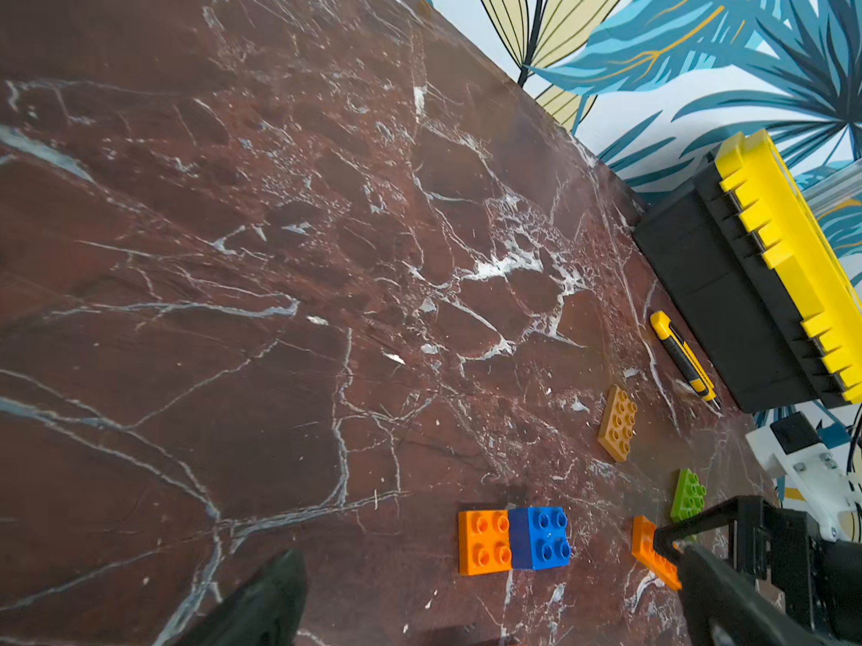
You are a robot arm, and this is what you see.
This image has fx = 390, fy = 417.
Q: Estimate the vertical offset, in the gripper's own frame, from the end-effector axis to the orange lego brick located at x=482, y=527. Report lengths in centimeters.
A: down: 10.7 centimeters
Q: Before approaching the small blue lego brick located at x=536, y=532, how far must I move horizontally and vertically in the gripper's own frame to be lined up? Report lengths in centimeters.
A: right: 2.8 centimeters, then down: 11.1 centimeters
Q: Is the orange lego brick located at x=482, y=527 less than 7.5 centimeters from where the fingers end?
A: no
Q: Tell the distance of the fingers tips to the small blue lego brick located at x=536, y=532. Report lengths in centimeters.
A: 15.1 centimeters
